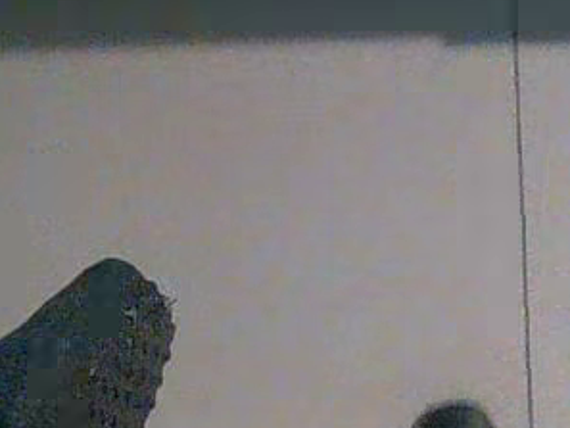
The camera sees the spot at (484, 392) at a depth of 61 cm.
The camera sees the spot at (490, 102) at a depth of 66 cm.
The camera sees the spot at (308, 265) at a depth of 66 cm.
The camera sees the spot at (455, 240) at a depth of 64 cm.
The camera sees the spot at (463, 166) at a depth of 66 cm.
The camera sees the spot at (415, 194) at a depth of 66 cm.
